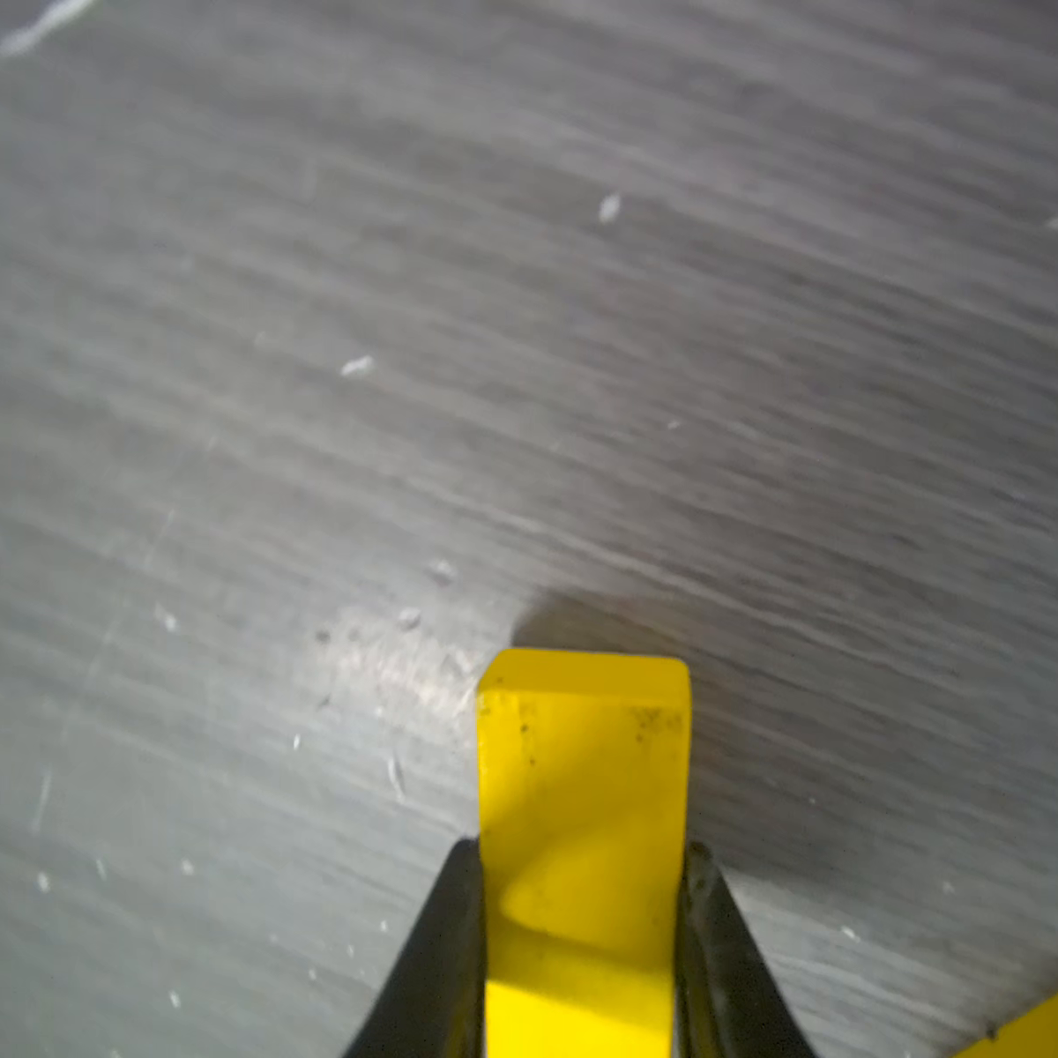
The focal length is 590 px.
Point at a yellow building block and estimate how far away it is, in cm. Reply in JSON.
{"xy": [582, 718], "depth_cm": 7.4}
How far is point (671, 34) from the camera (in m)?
0.072
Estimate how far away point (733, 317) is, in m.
0.077
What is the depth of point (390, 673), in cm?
9.8
